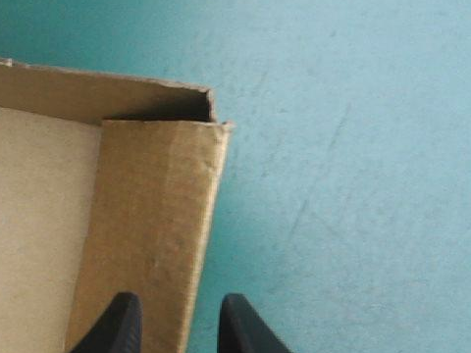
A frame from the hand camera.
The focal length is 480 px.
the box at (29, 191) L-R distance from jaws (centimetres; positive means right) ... -7.5
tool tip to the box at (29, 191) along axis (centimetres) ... 12.9
